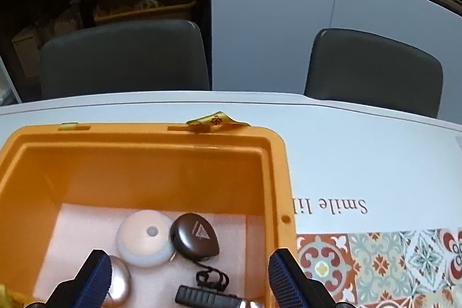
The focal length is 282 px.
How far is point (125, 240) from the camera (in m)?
0.303
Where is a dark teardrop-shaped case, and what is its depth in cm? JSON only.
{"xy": [195, 236], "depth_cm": 29.4}
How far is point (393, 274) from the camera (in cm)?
29.1
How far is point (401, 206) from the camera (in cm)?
35.2
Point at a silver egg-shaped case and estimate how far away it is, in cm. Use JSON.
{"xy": [120, 283], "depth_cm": 27.9}
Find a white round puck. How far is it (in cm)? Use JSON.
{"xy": [146, 236], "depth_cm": 30.2}
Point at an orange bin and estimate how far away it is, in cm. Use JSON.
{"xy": [140, 133], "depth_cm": 26.0}
